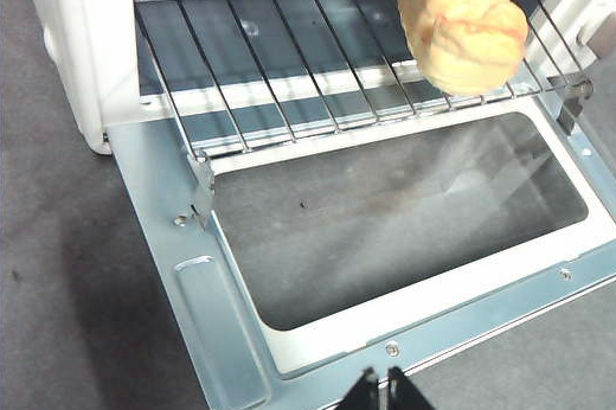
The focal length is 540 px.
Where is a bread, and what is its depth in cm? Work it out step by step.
Pixel: (466, 32)
Endpoints: (405, 32), (527, 32)
Size in pixels = 527 − 405 = 122 px
Physical size ≈ 6.7 cm
Depth = focal length × physical size / size in pixels = 540 × 6.7 / 122 = 29.7 cm
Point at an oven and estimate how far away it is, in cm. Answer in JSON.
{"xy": [347, 218], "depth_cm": 33.0}
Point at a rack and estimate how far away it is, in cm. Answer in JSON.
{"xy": [252, 85], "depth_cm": 28.3}
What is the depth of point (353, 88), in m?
0.326
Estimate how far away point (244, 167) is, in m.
0.314
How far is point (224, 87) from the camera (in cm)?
27.9
